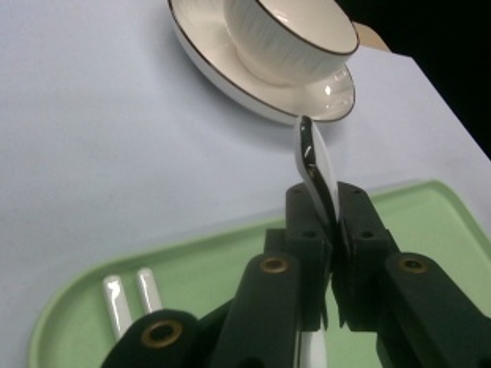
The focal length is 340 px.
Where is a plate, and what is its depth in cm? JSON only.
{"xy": [321, 100], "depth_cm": 32.0}
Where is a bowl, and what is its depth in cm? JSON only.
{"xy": [294, 37], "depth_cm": 23.2}
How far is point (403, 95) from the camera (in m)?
0.48
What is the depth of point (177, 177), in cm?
20.6
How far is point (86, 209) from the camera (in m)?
0.17
